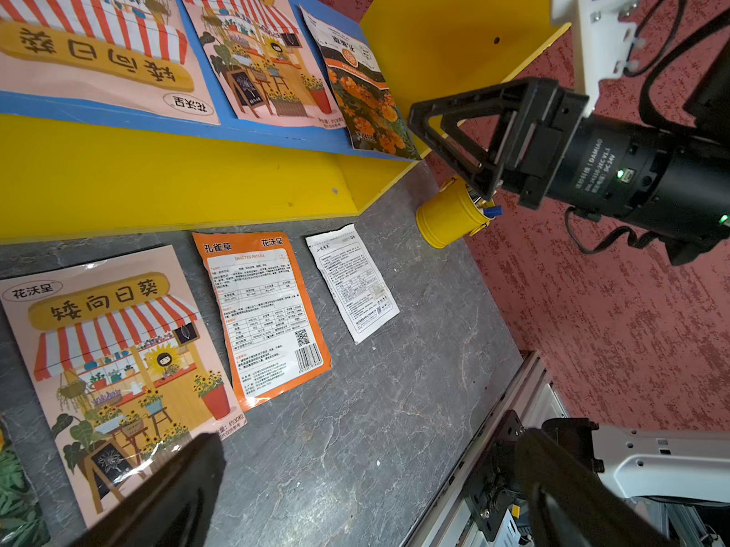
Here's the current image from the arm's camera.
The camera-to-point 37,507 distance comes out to 19.5 centimeters.
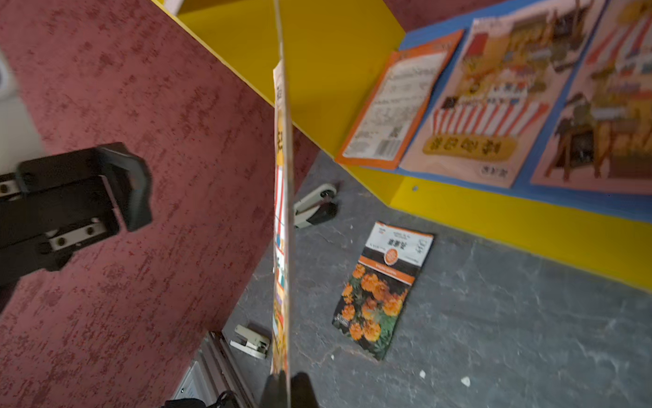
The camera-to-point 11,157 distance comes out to 19.3 centimeters.
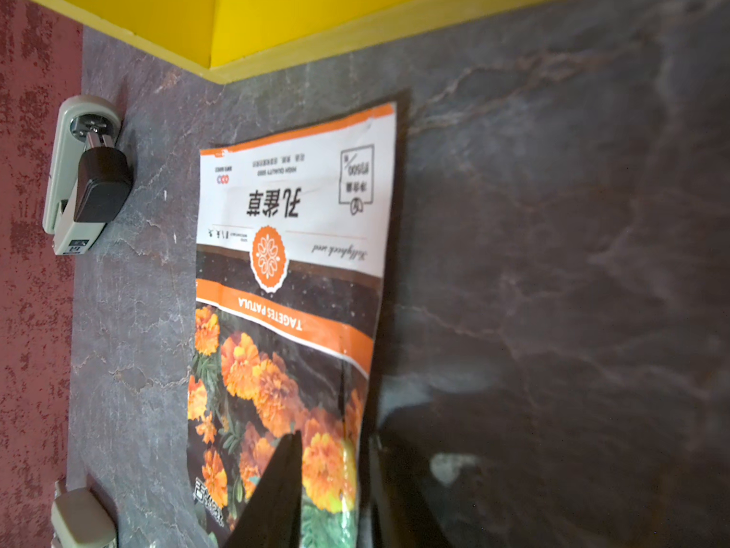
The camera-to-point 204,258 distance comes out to 15.2 centimeters.
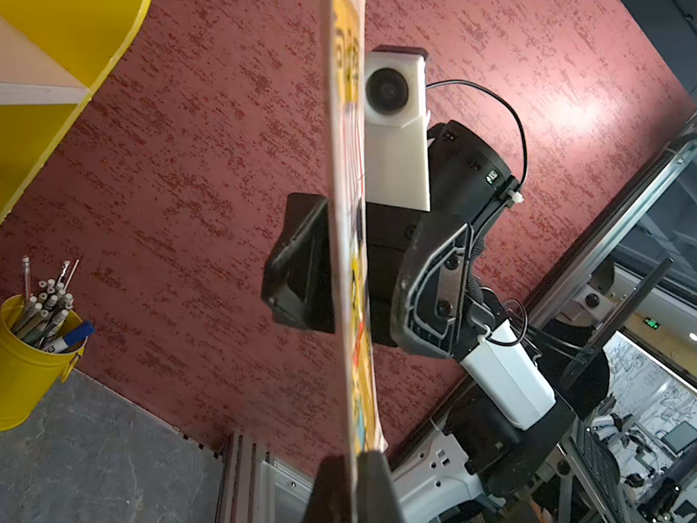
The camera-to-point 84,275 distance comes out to 70.3 centimeters.
